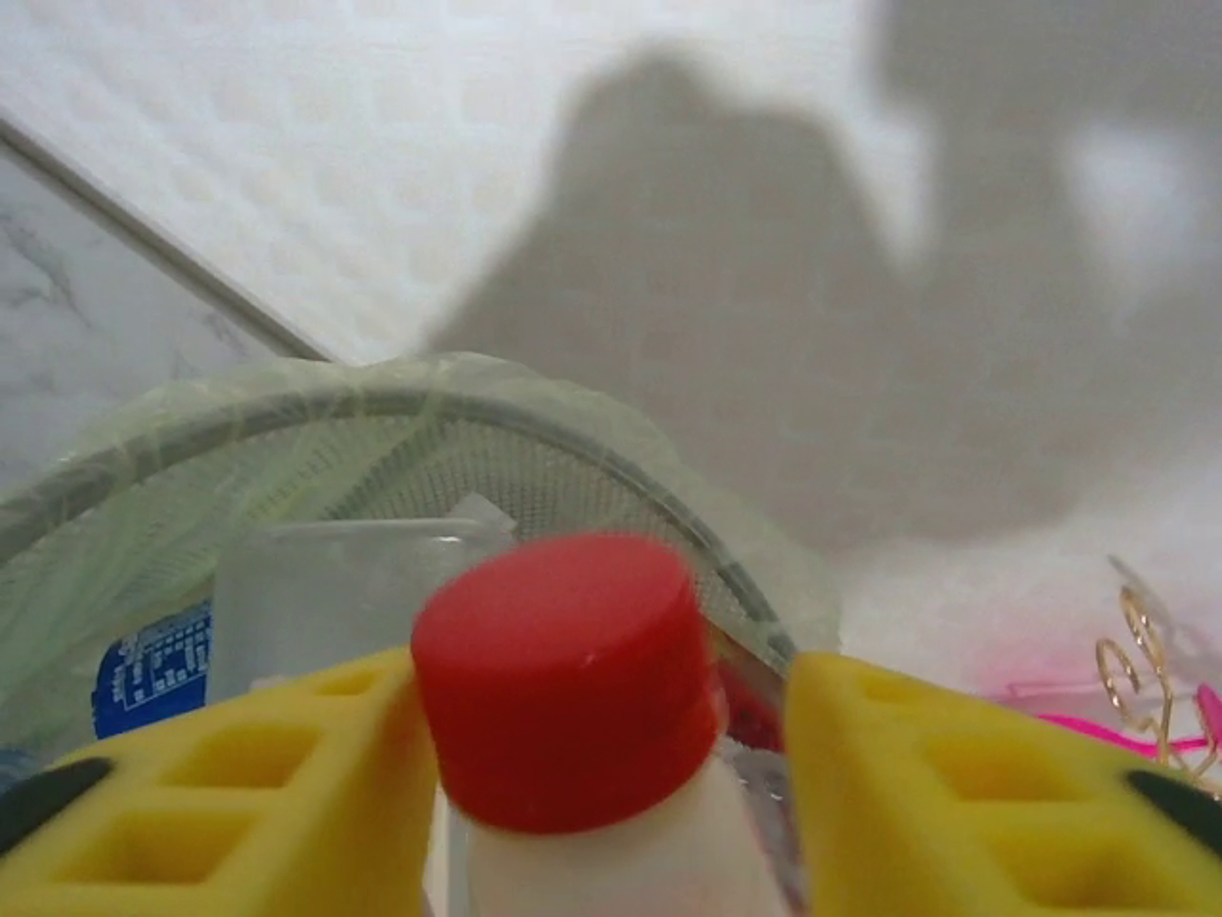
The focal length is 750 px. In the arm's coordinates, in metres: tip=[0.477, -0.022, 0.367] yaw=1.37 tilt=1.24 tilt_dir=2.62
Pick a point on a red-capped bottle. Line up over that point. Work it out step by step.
Red-capped bottle: pixel (552, 669)
Where the gripper would land: (616, 688)
Error right in the picture ≈ -0.016 m
Error up in the picture ≈ -0.003 m
Picture right, in the arm's axes = (cos(yaw), sin(yaw)) = (cos(1.37), sin(1.37)) = (0.199, 0.980)
Picture up, in the arm's axes = (-sin(yaw), cos(yaw)) = (-0.980, 0.199)
Move = error right * picture right + error up * picture up = -0.016 * (0.199, 0.980) + (-0.003) * (-0.980, 0.199) = (0.000, -0.016) m
New position = tip + move = (0.477, -0.022) + (0.000, -0.016) = (0.477, -0.038) m
Distance to move = sqrt(0.000^2 + (-0.016)^2) = 0.016 m
Lined up before moving (within 0.02 m)? 0.016 < 0.02, so yes
